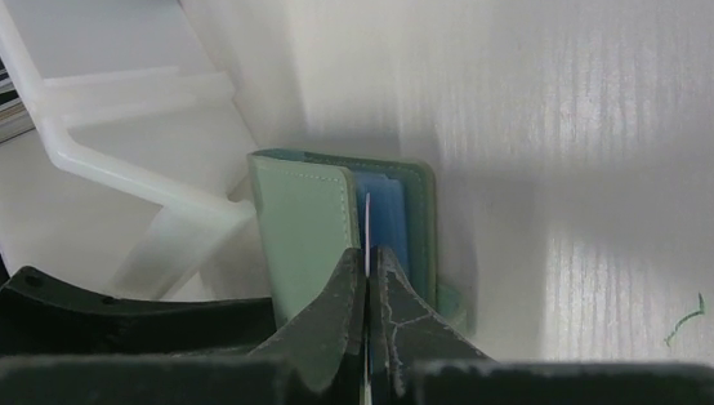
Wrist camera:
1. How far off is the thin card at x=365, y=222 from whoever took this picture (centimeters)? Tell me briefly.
17.4 centimeters.
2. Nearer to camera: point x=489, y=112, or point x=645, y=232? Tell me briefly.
Should be point x=645, y=232.
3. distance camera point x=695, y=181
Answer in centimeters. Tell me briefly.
Roughly 12.5 centimeters from the viewpoint.
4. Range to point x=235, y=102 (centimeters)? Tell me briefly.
Close to 23.9 centimeters.
